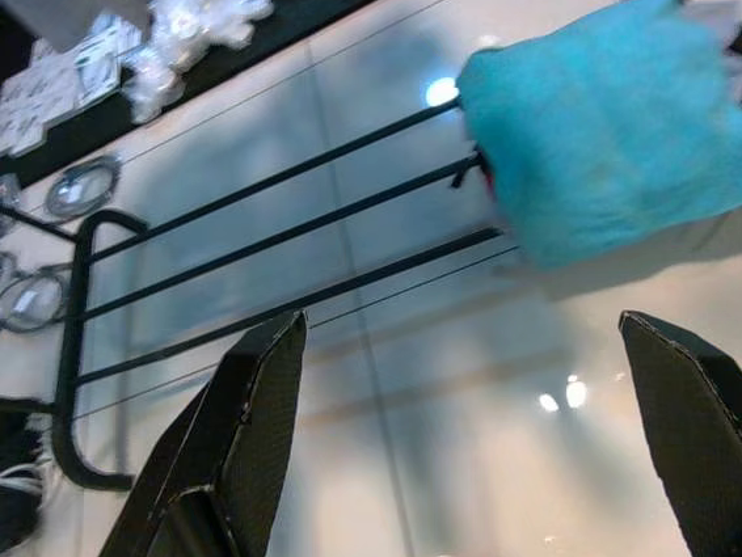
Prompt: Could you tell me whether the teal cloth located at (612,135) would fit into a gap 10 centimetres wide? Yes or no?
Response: no

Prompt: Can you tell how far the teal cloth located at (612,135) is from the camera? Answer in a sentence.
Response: The depth of the teal cloth located at (612,135) is 56.7 centimetres.

